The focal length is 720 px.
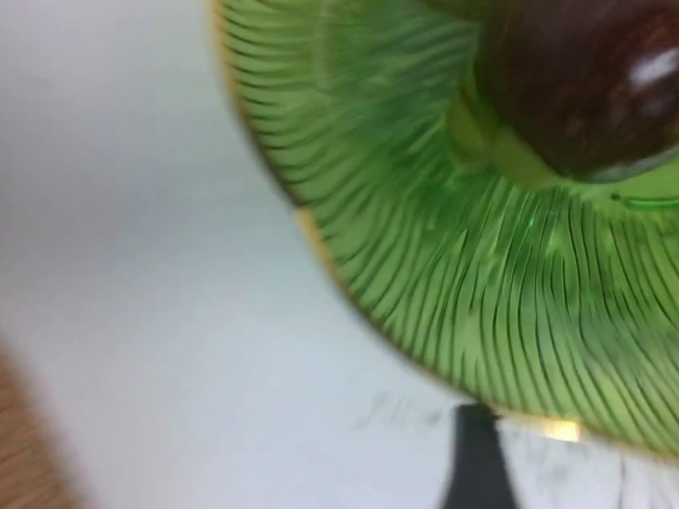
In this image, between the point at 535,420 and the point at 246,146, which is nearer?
the point at 535,420

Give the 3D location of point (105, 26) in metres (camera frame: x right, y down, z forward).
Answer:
(-0.080, -0.078, 0.254)

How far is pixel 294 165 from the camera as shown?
21.1 centimetres

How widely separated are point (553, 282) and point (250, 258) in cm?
10.0

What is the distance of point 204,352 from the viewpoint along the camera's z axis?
239mm

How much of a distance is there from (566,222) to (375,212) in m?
0.066

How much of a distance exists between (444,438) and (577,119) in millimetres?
109

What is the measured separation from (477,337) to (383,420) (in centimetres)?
4.5

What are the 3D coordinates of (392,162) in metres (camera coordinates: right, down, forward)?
(0.017, -0.029, 0.223)

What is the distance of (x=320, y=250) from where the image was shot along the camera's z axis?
0.207m

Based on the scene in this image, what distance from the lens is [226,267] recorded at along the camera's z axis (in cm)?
24.3

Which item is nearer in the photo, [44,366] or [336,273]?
[336,273]

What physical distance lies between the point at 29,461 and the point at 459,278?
0.136 metres

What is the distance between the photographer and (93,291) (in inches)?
9.56

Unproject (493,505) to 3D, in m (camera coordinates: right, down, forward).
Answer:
(0.018, 0.029, 0.081)

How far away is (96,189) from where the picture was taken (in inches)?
9.79

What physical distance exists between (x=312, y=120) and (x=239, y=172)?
0.040 m

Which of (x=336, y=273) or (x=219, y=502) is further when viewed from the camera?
(x=219, y=502)

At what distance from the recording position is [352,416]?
23.5 cm

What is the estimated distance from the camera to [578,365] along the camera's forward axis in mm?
214

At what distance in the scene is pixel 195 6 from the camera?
0.251 m
